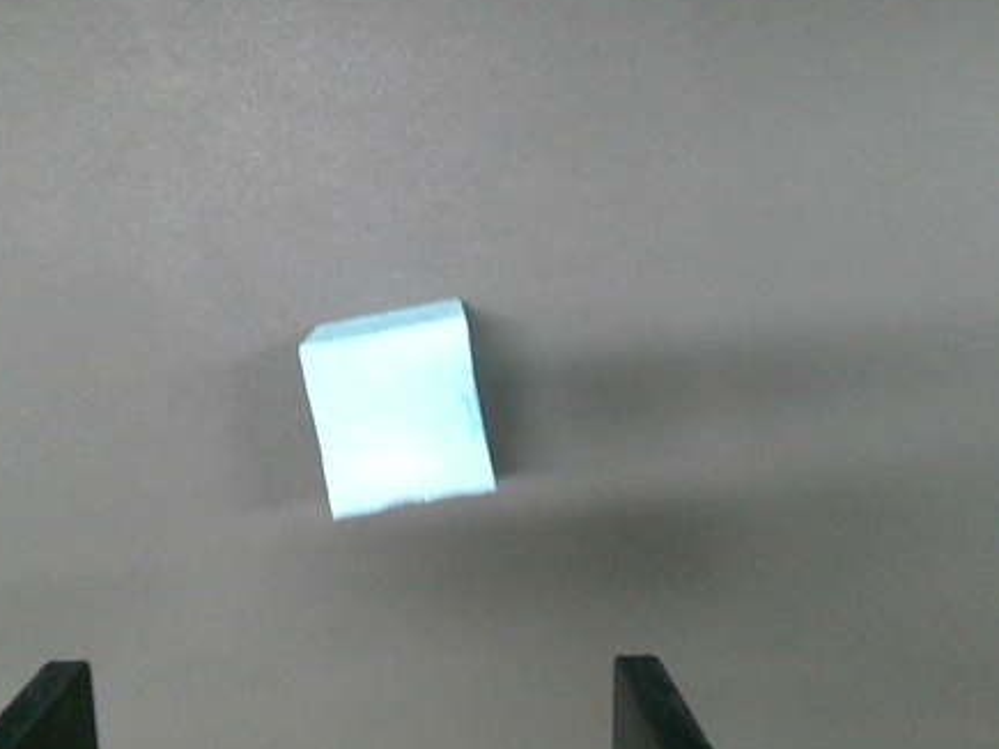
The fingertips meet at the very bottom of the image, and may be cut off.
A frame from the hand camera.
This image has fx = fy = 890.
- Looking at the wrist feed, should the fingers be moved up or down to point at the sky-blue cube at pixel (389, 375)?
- The answer is up.
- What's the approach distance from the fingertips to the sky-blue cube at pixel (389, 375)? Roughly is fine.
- About 0.15 m, forward only.
